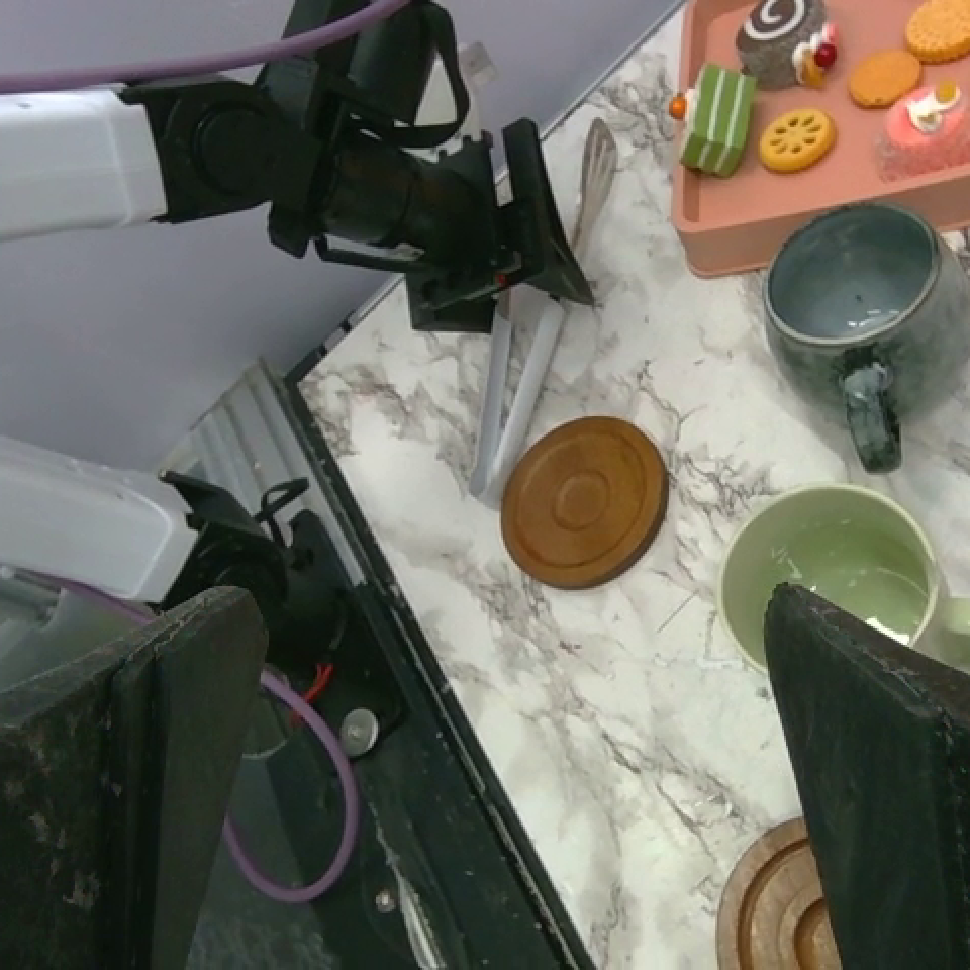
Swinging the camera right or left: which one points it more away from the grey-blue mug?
left
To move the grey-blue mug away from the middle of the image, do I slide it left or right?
right
